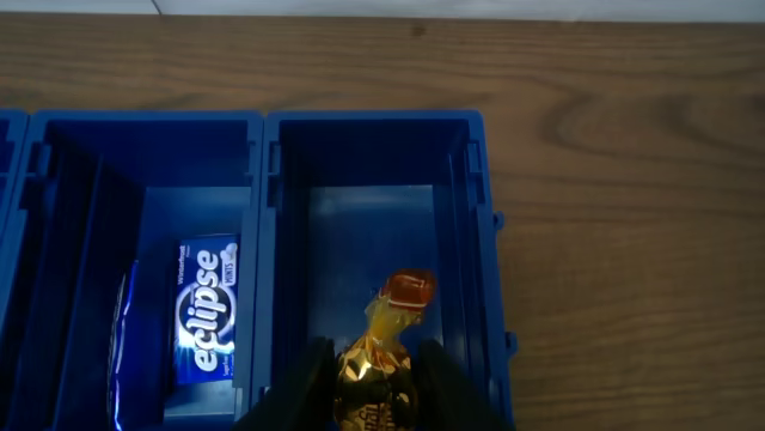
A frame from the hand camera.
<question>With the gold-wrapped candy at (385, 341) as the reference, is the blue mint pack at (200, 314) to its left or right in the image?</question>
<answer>left</answer>
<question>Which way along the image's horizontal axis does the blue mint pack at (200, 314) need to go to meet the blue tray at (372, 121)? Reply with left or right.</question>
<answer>right</answer>
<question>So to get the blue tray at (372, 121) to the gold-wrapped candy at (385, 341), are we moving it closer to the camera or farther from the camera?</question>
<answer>closer</answer>
